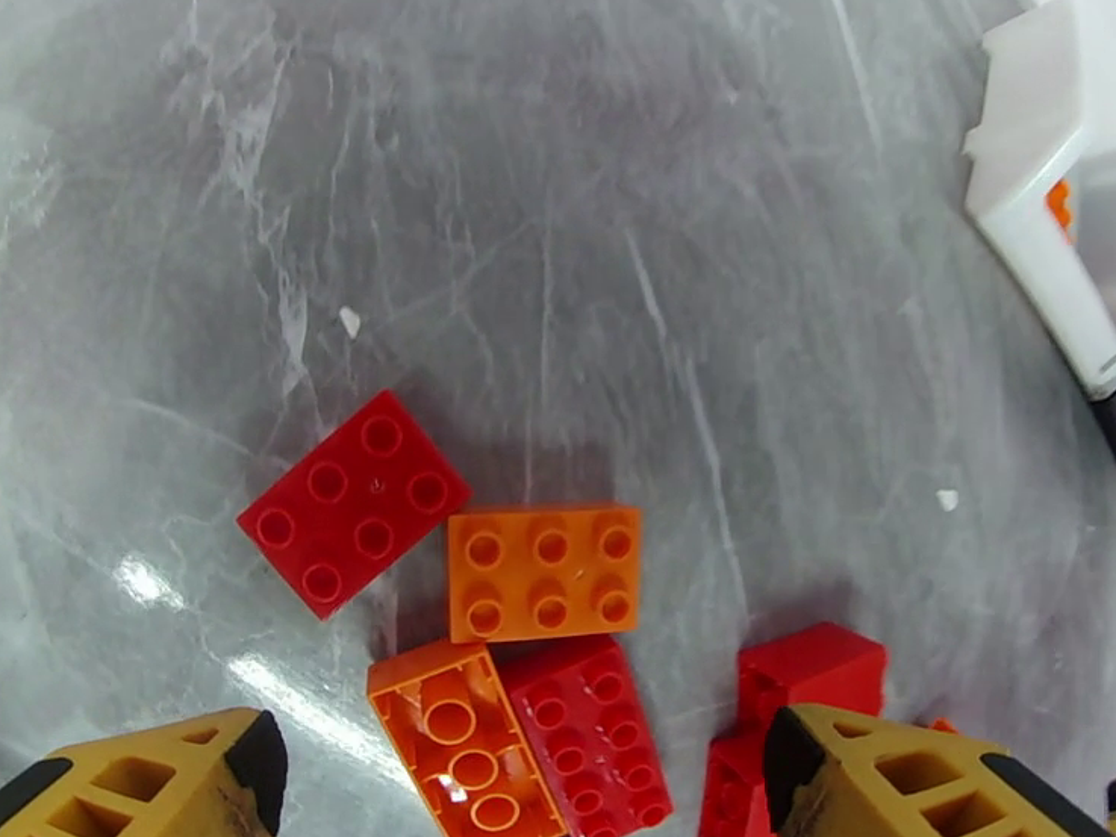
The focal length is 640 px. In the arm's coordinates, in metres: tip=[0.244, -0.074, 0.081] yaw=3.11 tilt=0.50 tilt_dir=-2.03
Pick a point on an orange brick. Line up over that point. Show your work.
Orange brick: at (465, 756)
Spot straight below the gripper: (486, 634)
Offset right in the image ~ -0.005 m
Offset up in the image ~ -0.035 m
Image right, in the arm's axes = (cos(yaw), sin(yaw)) = (cos(3.11), sin(3.11)) = (-1.000, 0.032)
Image up, in the arm's axes = (-sin(yaw), cos(yaw)) = (-0.032, -1.000)
Move = offset right * image right + offset up * image up = -0.005 * (-1.000, 0.032) + (-0.035) * (-0.032, -1.000) = (0.006, 0.035) m
New position = tip + move = (0.244, -0.074) + (0.006, 0.035) = (0.250, -0.039) m
Distance to move = sqrt(0.006**2 + 0.035**2) = 0.036 m
Lined up before moving (within 0.02 m)? 0.036 >= 0.02, so no
